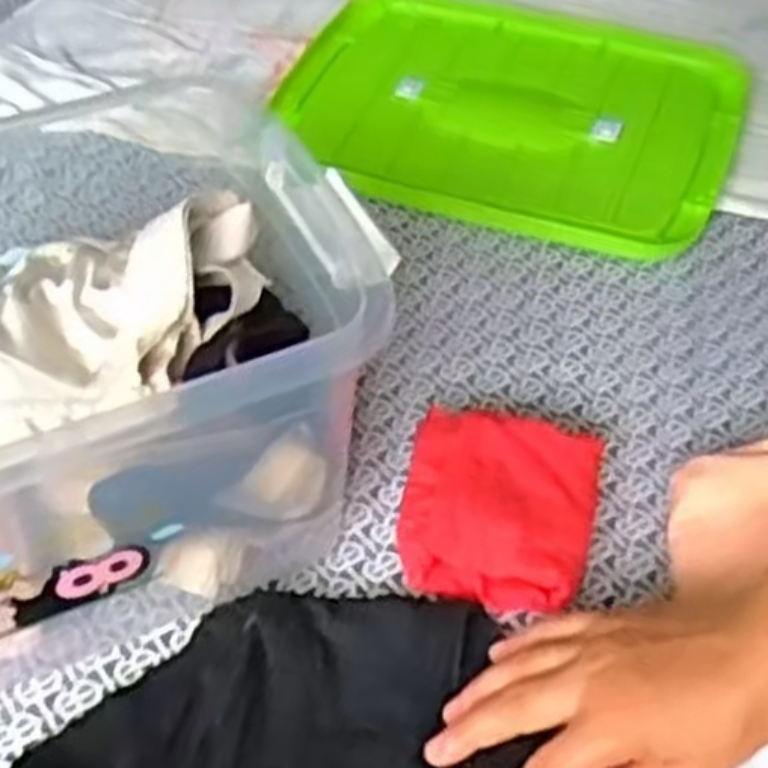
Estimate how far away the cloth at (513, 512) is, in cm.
62.2
